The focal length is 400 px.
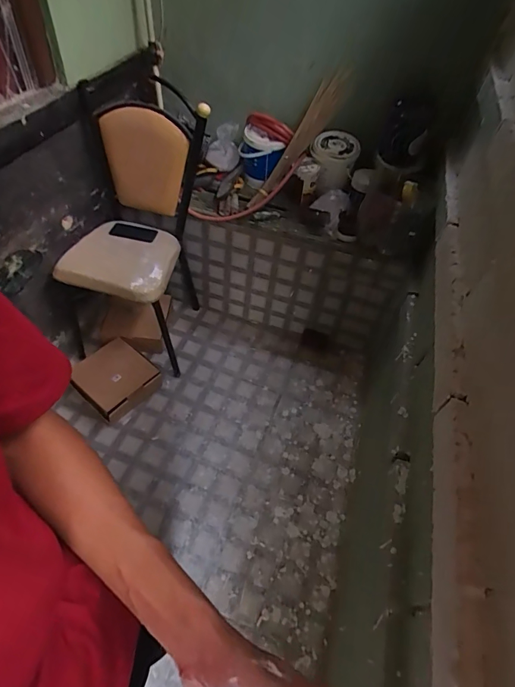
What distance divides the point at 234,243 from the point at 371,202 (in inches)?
21.32

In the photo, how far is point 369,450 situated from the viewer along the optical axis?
61.97 inches

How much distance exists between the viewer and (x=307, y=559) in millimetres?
1331

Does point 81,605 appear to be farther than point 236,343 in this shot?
No

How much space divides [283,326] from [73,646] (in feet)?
5.246

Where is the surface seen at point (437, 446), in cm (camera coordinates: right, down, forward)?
(33.5, 19.1, 74.0)

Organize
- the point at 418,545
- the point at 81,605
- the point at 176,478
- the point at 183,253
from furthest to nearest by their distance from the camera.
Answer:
the point at 183,253, the point at 176,478, the point at 418,545, the point at 81,605

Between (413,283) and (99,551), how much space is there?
1.324 m

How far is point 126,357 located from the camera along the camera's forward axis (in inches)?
62.23

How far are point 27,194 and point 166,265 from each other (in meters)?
0.466

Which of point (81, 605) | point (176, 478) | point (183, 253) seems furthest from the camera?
point (183, 253)

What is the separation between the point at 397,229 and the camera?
4.272ft

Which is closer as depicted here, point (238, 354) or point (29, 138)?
point (29, 138)

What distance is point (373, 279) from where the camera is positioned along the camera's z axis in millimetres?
1527

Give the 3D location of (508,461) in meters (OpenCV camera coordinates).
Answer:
(0.408, 0.192, 0.648)

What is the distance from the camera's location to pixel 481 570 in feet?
1.903

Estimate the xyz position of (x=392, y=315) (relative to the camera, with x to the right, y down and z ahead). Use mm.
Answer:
(530, -111, 1570)

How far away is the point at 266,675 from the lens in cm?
29.2

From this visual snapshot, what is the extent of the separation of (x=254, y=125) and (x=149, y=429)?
48.65 inches

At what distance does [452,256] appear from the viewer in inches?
41.28

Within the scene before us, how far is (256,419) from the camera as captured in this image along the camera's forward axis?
160.3 centimetres

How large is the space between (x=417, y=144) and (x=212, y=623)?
1.509 metres

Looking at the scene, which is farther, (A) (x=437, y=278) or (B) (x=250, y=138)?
(B) (x=250, y=138)
